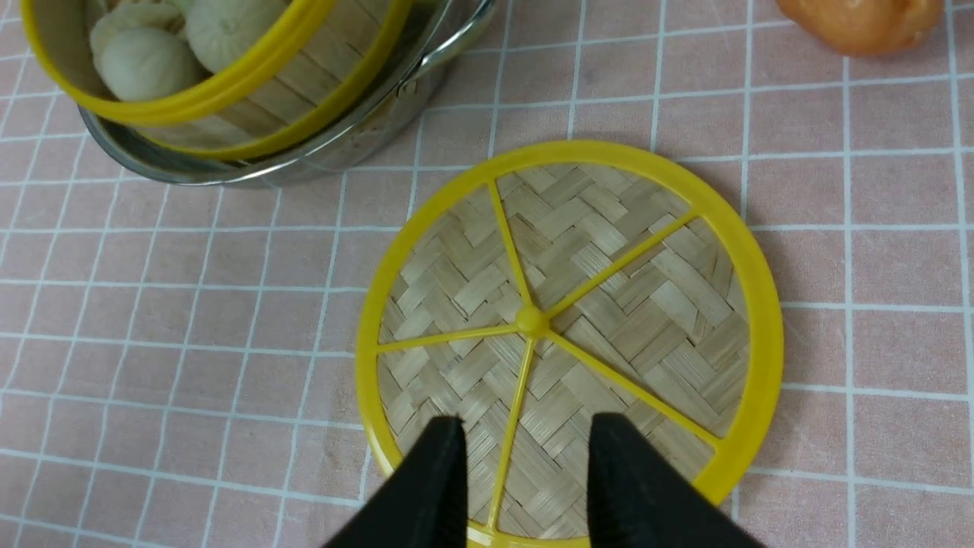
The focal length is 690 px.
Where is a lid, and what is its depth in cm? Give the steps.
Location: (608, 304)
Endpoints: (357, 344), (784, 344)
Apparent size = 784 − 357 = 427 px
True size ≈ 22.4 cm
Depth = focal length × true size ÷ apparent size = 690 × 22.4 ÷ 427 = 36.2 cm
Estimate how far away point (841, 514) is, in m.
0.30
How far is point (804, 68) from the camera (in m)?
0.36
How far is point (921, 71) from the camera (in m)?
0.34
